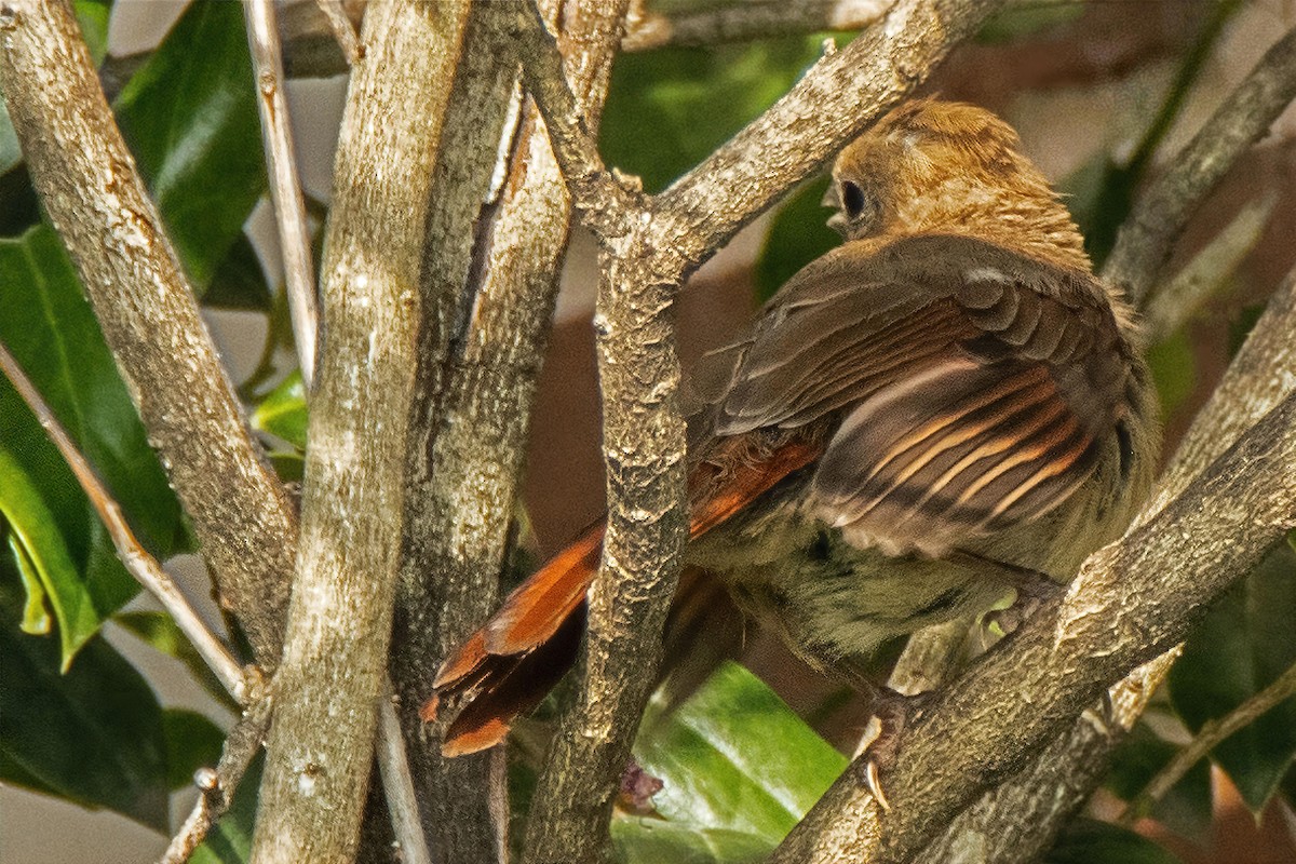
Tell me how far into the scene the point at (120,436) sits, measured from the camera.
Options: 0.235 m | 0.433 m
0.433 m

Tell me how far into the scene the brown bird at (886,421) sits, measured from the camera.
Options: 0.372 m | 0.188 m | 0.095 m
0.372 m

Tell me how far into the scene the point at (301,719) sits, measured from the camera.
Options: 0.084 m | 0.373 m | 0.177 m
0.373 m

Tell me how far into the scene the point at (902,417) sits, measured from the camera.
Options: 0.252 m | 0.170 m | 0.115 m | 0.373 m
0.373 m

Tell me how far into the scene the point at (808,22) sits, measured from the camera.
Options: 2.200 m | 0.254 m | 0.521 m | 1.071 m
0.521 m

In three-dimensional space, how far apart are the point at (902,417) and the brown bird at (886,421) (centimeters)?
0.3 cm

